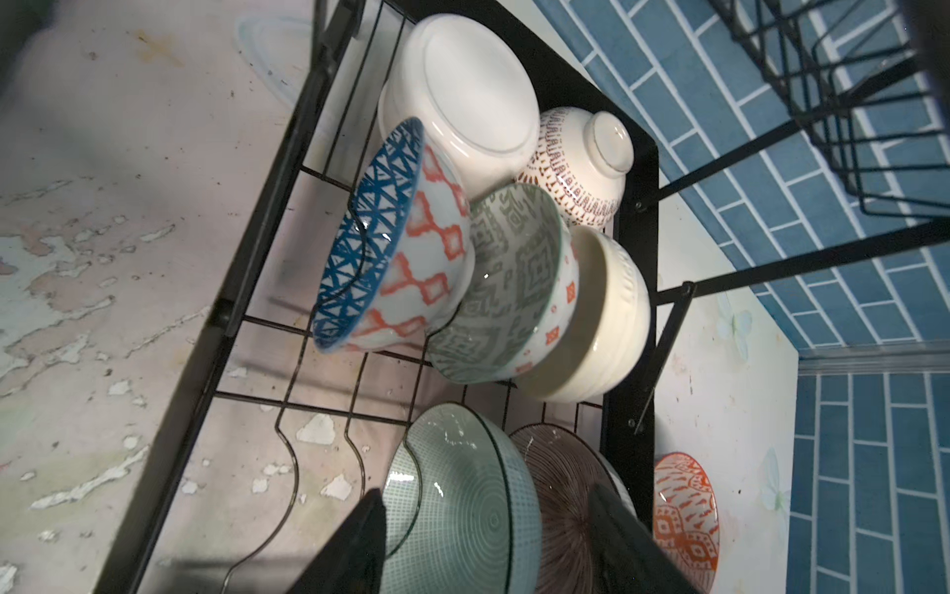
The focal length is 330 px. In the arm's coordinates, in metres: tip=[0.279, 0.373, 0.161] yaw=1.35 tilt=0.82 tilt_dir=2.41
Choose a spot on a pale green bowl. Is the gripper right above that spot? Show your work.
Pale green bowl: pixel (462, 513)
Going straight down, the gripper lands at: (375, 440)
Error right in the image ≈ 0.044 m
Error up in the image ≈ -0.035 m
Image right, in the arm's axes = (cos(yaw), sin(yaw)) = (cos(1.35), sin(1.35)) = (0.219, 0.976)
Image up, in the arm's axes = (-sin(yaw), cos(yaw)) = (-0.976, 0.219)
Move = error right * image right + error up * image up = 0.044 * (0.219, 0.976) + (-0.035) * (-0.976, 0.219) = (0.044, 0.035) m
Target = tip + move = (0.279, 0.373) + (0.044, 0.035) = (0.323, 0.408) m
Length of the move = sqrt(0.044^2 + 0.035^2) = 0.056 m
Lined up (within 0.02 m)? 0.056 >= 0.02, so no
